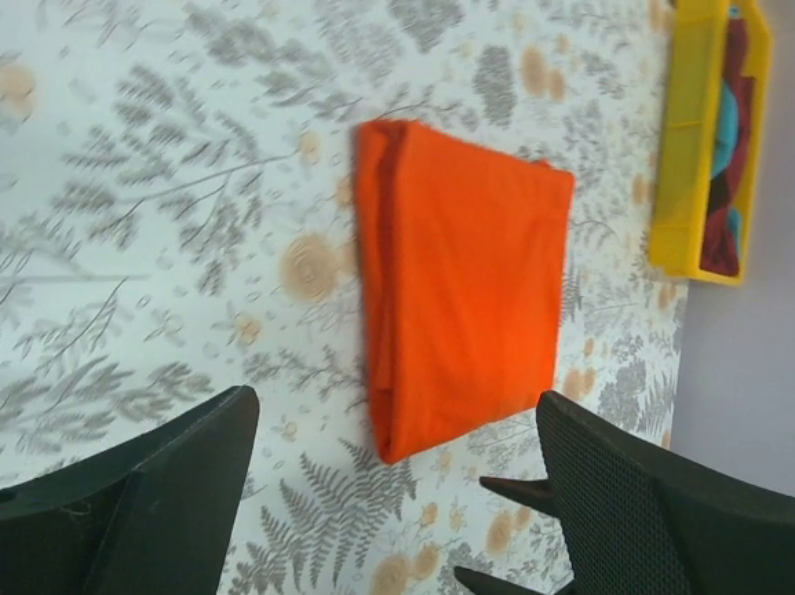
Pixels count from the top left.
What's the forward offset of the orange-red cloth at 460,221 from the fingertips along the tool axis? Tell me briefly.
Around 21.7 centimeters to go.
What's the sideways correction so the jaws line up with the orange-red cloth at 460,221? Tell me briefly.
Best guess: 4.4 centimeters right.
